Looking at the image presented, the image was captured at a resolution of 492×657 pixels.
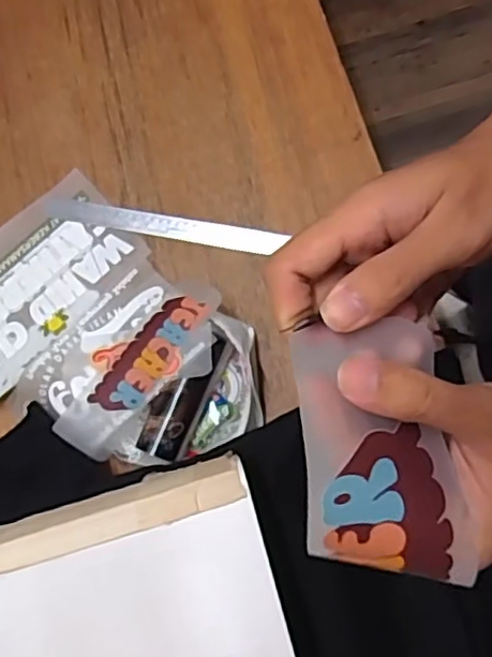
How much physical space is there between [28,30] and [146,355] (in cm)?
45.7

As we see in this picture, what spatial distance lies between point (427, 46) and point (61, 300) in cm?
124.8

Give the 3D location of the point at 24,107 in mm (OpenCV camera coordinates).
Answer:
(-267, -272, 831)

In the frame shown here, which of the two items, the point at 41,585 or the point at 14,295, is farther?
the point at 14,295

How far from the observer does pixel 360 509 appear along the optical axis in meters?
0.242

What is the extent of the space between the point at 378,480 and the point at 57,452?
57.7 cm

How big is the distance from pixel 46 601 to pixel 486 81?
1.448 m

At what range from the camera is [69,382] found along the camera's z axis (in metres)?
0.708

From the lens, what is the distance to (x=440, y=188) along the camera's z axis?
251 millimetres

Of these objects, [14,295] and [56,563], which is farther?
[14,295]

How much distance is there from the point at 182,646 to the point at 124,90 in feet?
1.997

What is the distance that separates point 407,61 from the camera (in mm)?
1601

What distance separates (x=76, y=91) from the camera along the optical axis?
821mm

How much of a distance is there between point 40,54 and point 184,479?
0.567 m

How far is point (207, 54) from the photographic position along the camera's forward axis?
2.656 ft

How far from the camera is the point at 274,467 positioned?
2.189 ft

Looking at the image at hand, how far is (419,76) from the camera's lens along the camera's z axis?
5.247ft

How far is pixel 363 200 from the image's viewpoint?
10.03 inches

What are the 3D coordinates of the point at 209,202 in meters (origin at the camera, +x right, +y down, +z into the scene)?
(-0.039, -0.149, 0.777)

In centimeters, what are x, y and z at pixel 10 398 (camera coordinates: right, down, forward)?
(-25.1, 7.1, 76.3)
